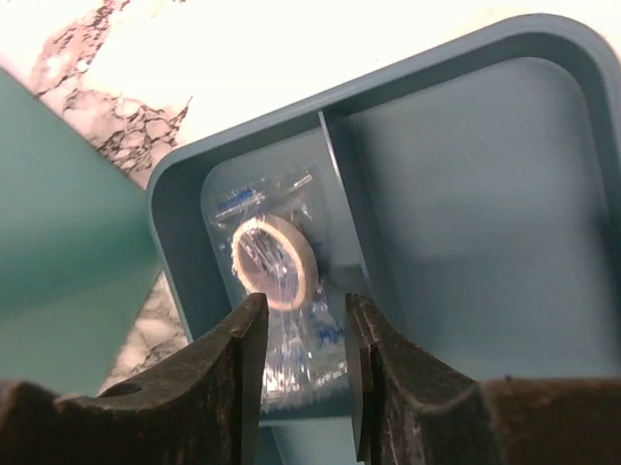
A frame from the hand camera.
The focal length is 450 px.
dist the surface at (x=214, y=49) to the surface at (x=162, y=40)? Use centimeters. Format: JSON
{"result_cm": 2.5}
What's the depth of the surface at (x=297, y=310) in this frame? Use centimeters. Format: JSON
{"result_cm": 17.1}
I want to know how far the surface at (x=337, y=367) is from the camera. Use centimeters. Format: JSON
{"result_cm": 17.1}
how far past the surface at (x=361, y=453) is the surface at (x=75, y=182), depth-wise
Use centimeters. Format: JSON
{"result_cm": 7.1}
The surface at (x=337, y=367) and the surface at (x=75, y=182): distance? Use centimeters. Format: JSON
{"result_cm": 12.3}
